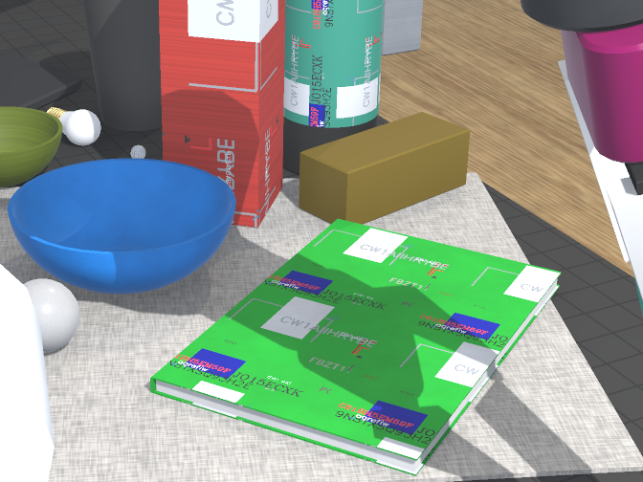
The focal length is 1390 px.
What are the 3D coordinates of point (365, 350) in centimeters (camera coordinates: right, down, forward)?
(2.6, 6.3, 79.5)

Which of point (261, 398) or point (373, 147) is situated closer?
point (261, 398)

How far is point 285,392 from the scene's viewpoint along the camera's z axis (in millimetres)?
753

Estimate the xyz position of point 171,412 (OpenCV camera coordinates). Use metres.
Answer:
(-0.081, 0.093, 0.751)

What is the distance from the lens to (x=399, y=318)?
82.9cm

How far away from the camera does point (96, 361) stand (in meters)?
0.796

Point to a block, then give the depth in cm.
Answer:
[383,168], 96.1 cm

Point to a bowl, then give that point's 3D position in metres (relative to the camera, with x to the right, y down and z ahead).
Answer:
(121, 222), at (-0.135, -0.013, 0.936)

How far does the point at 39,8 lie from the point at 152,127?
35.8 cm

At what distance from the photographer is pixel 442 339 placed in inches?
31.86

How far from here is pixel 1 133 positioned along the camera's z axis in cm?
105.3

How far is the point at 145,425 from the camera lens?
0.740 meters

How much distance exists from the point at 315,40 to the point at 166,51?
0.128m

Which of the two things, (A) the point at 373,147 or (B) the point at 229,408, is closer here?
(B) the point at 229,408

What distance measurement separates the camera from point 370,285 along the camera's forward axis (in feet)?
2.841

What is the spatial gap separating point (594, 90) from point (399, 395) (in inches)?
11.20

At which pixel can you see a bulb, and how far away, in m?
[78,125], 1.072 m

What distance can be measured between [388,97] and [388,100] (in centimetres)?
2.3

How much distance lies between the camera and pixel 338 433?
2.360 ft
